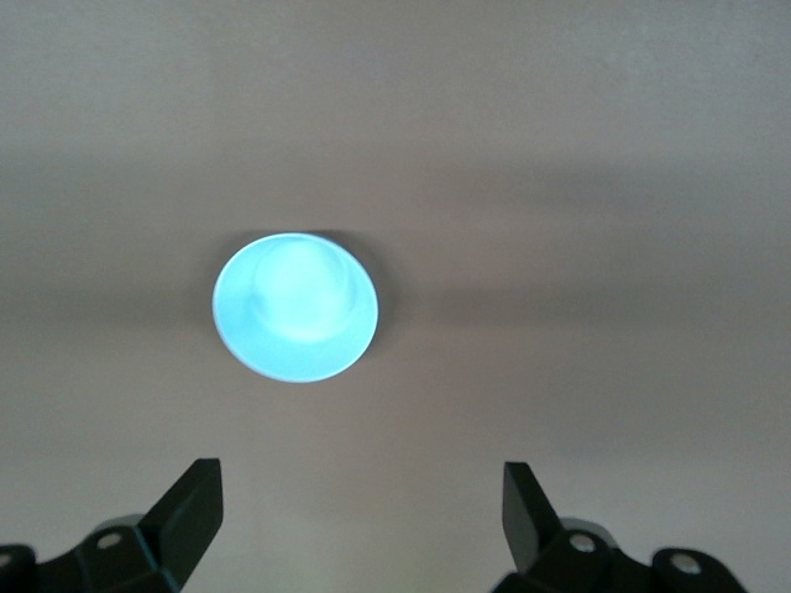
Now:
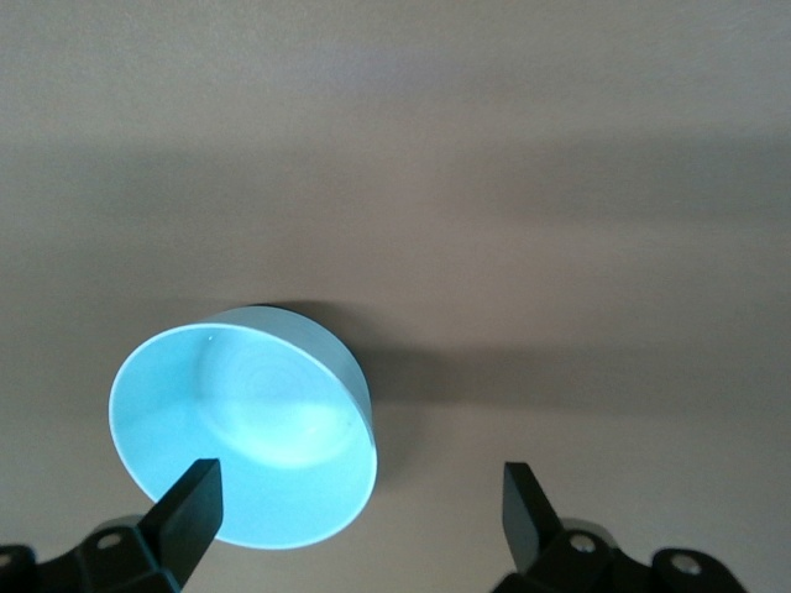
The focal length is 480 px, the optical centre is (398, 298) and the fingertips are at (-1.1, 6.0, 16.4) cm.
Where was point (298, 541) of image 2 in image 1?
[315, 377]
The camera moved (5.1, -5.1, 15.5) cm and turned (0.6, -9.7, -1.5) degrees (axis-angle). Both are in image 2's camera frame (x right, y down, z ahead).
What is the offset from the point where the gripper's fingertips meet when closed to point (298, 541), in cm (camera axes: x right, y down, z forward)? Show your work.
In image 1: (315, 377)
Lens distortion: small
Without the rotation = (315, 377) rotated by (-0.6, 9.7, 1.5) degrees = (395, 380)
Disparity in y = 380 - 541 = -161 px
Pixels from centre = 380 - 298 = 82 px
Depth = (focal length * move down - pixels from centre * move ahead) / disparity = (480 * (-5.1) - 82 * 15.5) / (-161) = (-2448 - 1271) / (-161) = -3719 / (-161) = 23.1 cm
Right of the camera = (x - centre x) * depth / focal length = (298 - 398) * 23.1 / 480 = -4.8 cm
Down from the camera = (y - centre y) * depth / focal length = (541 - 298) * 23.1 / 480 = 11.7 cm
Offset = (right, down, depth) - fingertips = (-4.8, 11.7, 23.1) - (-1.1, 6.0, 16.4) = (-3.7, 5.7, 6.7) cm
Is that point where the fingertips would close? no
